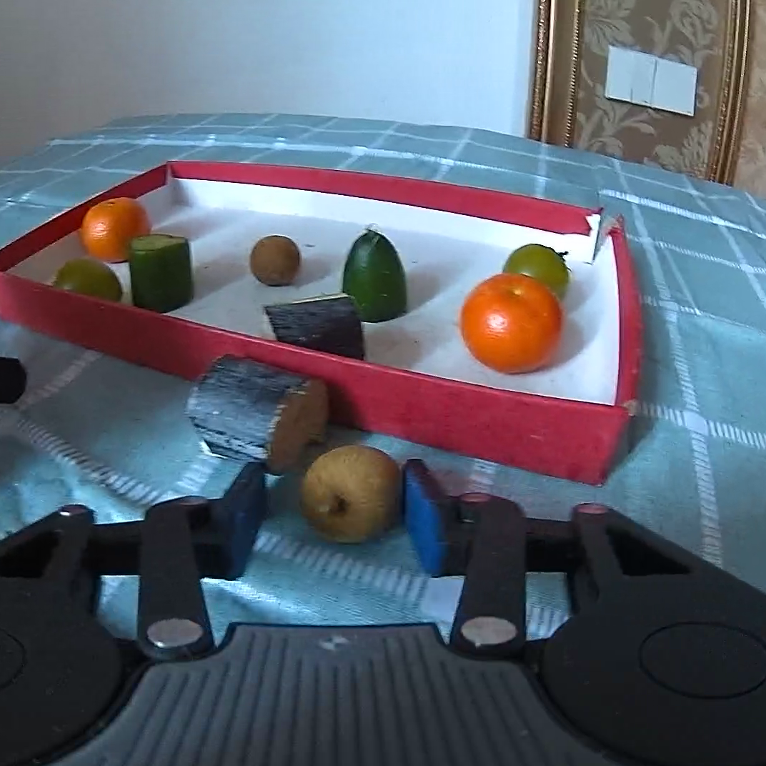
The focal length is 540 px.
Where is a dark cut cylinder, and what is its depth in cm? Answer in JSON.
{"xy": [252, 416], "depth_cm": 15.8}
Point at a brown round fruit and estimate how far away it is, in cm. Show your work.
Pixel: (274, 259)
Edge pixels: (249, 260), (301, 260)
Size in the image = 301 - 249 = 52 px
Actual size ≈ 2.7 cm
Distance = focal length · actual size / size in the image = 540 · 2.7 / 52 = 28.0 cm
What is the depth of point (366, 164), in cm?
47.8
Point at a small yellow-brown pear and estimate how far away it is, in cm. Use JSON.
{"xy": [351, 491], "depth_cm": 12.7}
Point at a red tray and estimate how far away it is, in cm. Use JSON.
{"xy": [409, 414], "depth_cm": 17.3}
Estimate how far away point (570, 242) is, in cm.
29.8
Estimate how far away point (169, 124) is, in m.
0.681
